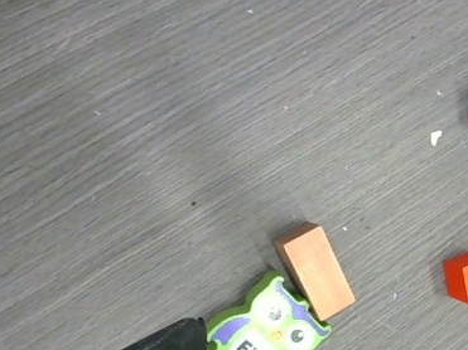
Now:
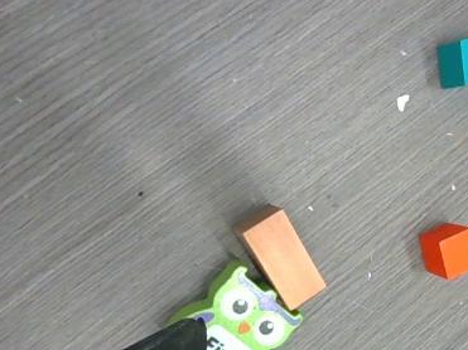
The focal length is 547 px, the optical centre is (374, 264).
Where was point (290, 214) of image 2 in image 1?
[327, 232]
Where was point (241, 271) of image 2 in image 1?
[278, 280]
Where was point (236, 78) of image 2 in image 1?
[287, 106]
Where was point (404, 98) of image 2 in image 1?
[437, 134]
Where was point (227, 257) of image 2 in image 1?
[265, 268]
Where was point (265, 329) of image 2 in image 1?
[296, 337]
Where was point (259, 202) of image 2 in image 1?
[298, 219]
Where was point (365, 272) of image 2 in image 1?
[391, 292]
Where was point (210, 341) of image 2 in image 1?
[244, 344]
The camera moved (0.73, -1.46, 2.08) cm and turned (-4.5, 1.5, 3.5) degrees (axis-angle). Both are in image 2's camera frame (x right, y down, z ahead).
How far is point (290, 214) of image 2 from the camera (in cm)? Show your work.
Match in image 1: (327, 232)
Lens distortion: small
Without the rotation = (327, 232) rotated by (4.5, -1.5, -3.5) degrees = (309, 192)
Disparity in y = 192 − 214 = -22 px
Pixels from centre = 192 − 264 = -72 px
Depth = (focal length × move down − pixels from centre × move ahead) / disparity = (547 × (-1.46) − (-72) × 2.08) / (-22) = (-798.62 − (-149.76)) / (-22) = -648.86 / (-22) = 29.5 cm
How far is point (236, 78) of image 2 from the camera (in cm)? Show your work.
Match in image 1: (287, 106)
Lens distortion: small
Without the rotation = (287, 106) rotated by (4.5, -1.5, -3.5) degrees = (259, 64)
Disparity in x = 259 − 236 = 23 px
Pixels from centre = 259 − 374 = -115 px
Depth = (focal length × move right − pixels from centre × move ahead) / disparity = (547 × 0.73 − (-115) × 2.08) / 23 = (399.31 − (-239.2)) / 23 = 638.51 / 23 = 27.8 cm
